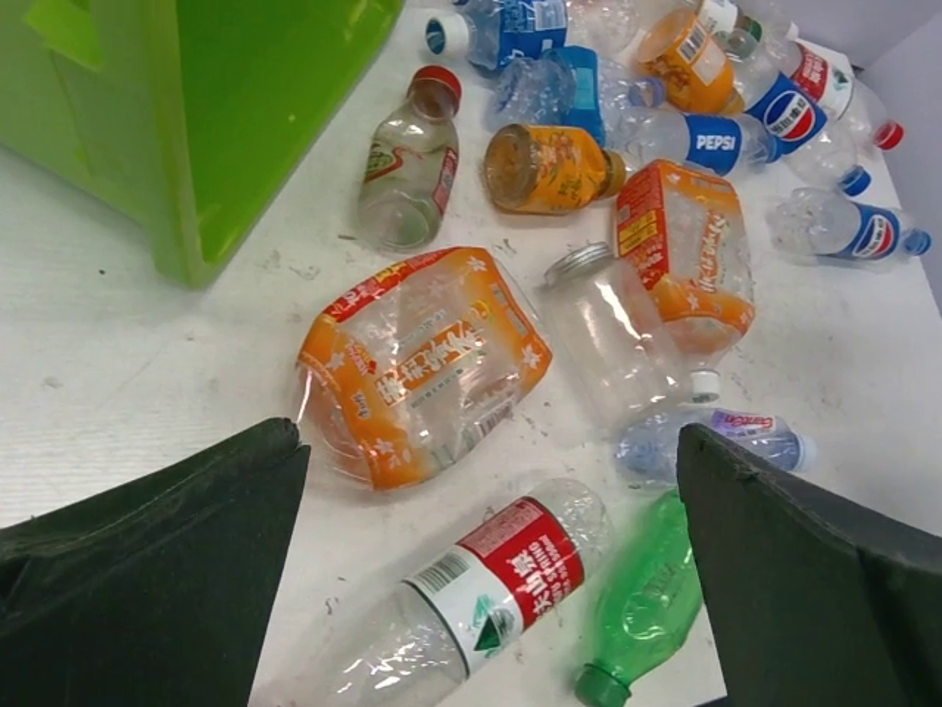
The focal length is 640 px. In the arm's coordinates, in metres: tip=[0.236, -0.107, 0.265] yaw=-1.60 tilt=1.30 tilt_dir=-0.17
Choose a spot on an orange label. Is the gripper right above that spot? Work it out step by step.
Orange label: at (389, 376)
Going straight down, the gripper lands at: (299, 539)
Gap right in the picture ≈ 0.032 m
Gap up in the picture ≈ 0.091 m
Picture right, in the arm's axes = (cos(yaw), sin(yaw)) = (cos(-1.60), sin(-1.60)) = (-0.029, -1.000)
Picture up, in the arm's axes = (-sin(yaw), cos(yaw)) = (1.000, -0.029)
Move = gap right × picture right + gap up × picture up = 0.032 × (-0.029, -1.000) + 0.091 × (1.000, -0.029) = (0.090, -0.035) m
Target = tip + move = (0.236, -0.107) + (0.090, -0.035) = (0.326, -0.142) m
Distance to move = √(0.090² + (-0.035)²) = 0.097 m
Lined up (within 0.02 m)? 0.097 ≥ 0.02, so no
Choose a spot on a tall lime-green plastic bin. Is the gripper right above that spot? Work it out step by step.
Tall lime-green plastic bin: at (167, 99)
Going straight down, the gripper lands at: (299, 539)
Gap right in the picture ≈ -0.093 m
Gap up in the picture ≈ 0.129 m
Picture right, in the arm's axes = (cos(yaw), sin(yaw)) = (cos(-1.60), sin(-1.60)) = (-0.029, -1.000)
Picture up, in the arm's axes = (-sin(yaw), cos(yaw)) = (1.000, -0.029)
Move = gap right × picture right + gap up × picture up = -0.093 × (-0.029, -1.000) + 0.129 × (1.000, -0.029) = (0.132, 0.089) m
Target = tip + move = (0.236, -0.107) + (0.132, 0.089) = (0.368, -0.018) m
Distance to move = √(0.132² + 0.089²) = 0.159 m
Lined up (within 0.02 m)? 0.159 ≥ 0.02, so no
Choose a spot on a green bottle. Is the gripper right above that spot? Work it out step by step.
Green bottle: at (648, 607)
Going straight down, the gripper lands at: (299, 539)
Gap right in the picture ≈ 0.210 m
Gap up in the picture ≈ -0.034 m
Picture right, in the arm's axes = (cos(yaw), sin(yaw)) = (cos(-1.60), sin(-1.60)) = (-0.029, -1.000)
Picture up, in the arm's axes = (-sin(yaw), cos(yaw)) = (1.000, -0.029)
Move = gap right × picture right + gap up × picture up = 0.210 × (-0.029, -1.000) + (-0.034) × (1.000, -0.029) = (-0.040, -0.209) m
Target = tip + move = (0.236, -0.107) + (-0.040, -0.209) = (0.196, -0.316) m
Distance to move = √((-0.040)² + (-0.209)²) = 0.213 m
Lined up (within 0.02 m)? 0.213 ≥ 0.02, so no
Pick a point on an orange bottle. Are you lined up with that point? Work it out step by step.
Orange bottle: at (549, 170)
Going straight down, the gripper lands at: (299, 539)
Gap right in the picture ≈ 0.134 m
Gap up in the picture ≈ 0.265 m
Picture right, in the arm's axes = (cos(yaw), sin(yaw)) = (cos(-1.60), sin(-1.60)) = (-0.029, -1.000)
Picture up, in the arm's axes = (-sin(yaw), cos(yaw)) = (1.000, -0.029)
Move = gap right × picture right + gap up × picture up = 0.134 × (-0.029, -1.000) + 0.265 × (1.000, -0.029) = (0.261, -0.142) m
Target = tip + move = (0.236, -0.107) + (0.261, -0.142) = (0.497, -0.249) m
Distance to move = √(0.261² + (-0.142)²) = 0.297 m
Lined up (within 0.02 m)? 0.297 ≥ 0.02, so no
